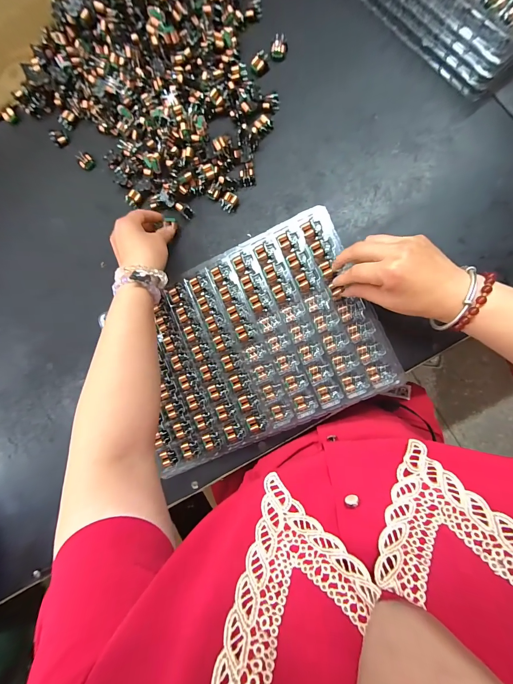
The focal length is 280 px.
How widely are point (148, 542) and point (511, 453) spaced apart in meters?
1.188

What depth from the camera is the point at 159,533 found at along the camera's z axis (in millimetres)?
219

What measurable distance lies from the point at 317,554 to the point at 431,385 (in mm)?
988

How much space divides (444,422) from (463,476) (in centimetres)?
90.1

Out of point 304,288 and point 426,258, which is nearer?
point 426,258

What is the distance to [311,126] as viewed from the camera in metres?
0.378

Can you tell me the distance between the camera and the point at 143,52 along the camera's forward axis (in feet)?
1.245

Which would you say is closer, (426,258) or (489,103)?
(426,258)

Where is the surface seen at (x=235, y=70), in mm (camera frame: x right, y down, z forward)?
(-28, -373, 385)

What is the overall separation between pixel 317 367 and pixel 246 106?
1.171 feet

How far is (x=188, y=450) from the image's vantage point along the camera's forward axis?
0.368m

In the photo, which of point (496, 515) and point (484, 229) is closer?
point (496, 515)

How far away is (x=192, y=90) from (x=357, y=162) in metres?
0.252

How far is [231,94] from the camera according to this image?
14.85 inches

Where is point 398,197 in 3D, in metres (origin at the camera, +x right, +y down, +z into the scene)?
(0.182, -0.184, 0.357)

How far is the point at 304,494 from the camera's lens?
226 mm

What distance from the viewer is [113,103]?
40.0 cm

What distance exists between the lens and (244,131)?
0.374 metres

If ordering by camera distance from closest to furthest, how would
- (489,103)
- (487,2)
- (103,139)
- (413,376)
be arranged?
(487,2), (489,103), (103,139), (413,376)

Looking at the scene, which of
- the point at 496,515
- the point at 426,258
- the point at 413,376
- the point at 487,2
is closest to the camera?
the point at 496,515

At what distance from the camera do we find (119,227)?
0.330 metres

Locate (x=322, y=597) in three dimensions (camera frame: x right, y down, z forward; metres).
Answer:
(0.040, 0.152, 0.167)

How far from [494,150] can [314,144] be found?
8.49 inches
